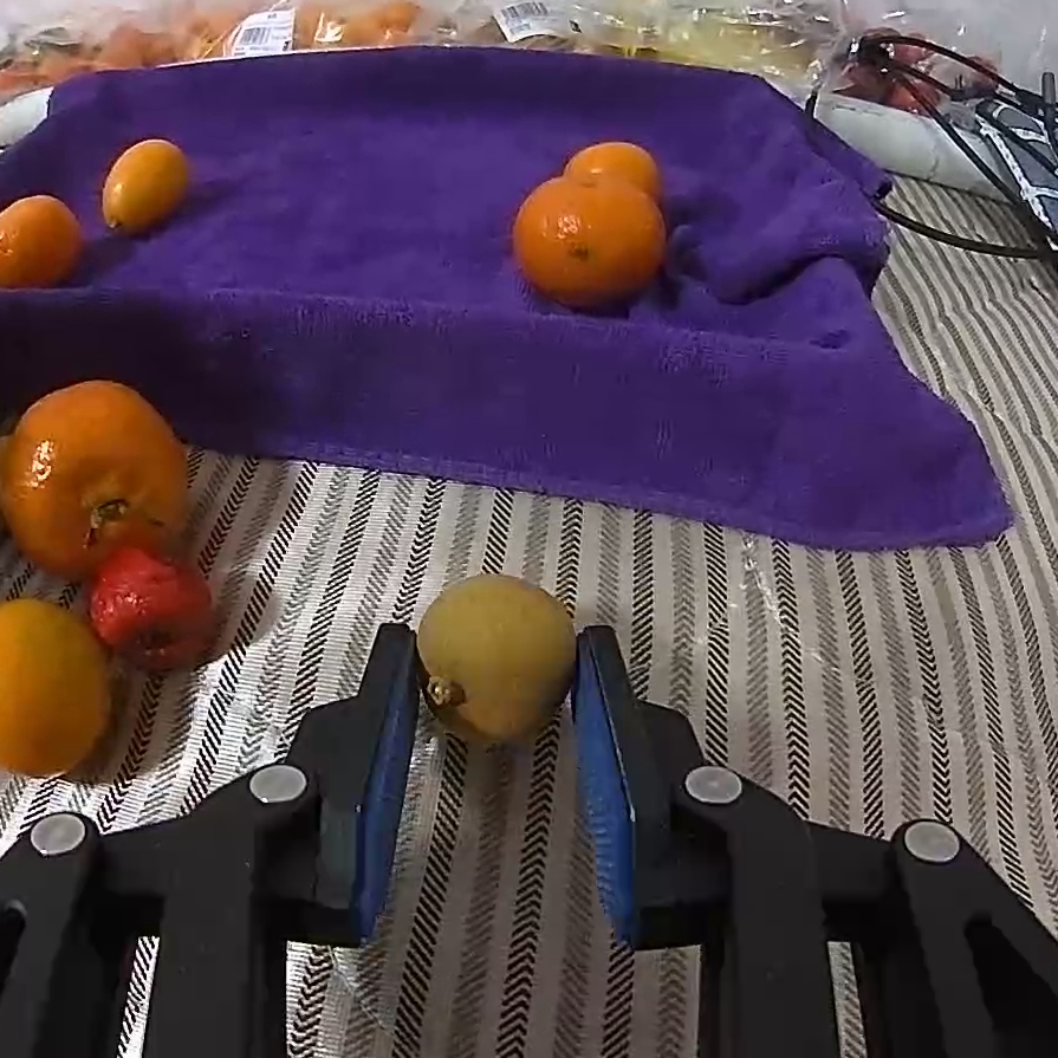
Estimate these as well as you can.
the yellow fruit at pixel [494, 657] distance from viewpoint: 10.6 centimeters
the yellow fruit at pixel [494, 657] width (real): 2.4 centimeters
